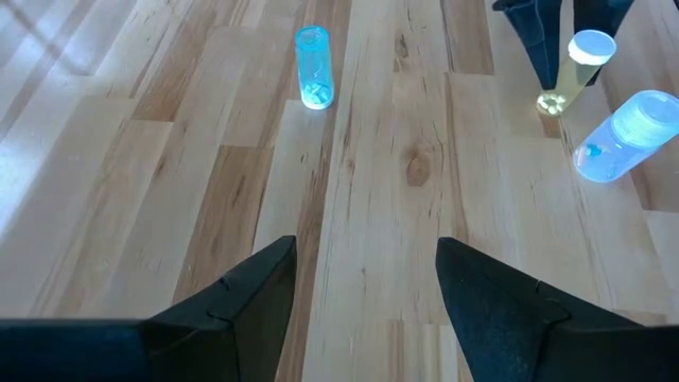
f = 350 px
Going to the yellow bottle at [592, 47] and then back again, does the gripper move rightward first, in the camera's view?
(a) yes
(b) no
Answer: (a)
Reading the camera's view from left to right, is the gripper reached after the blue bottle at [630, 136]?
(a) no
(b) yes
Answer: (a)
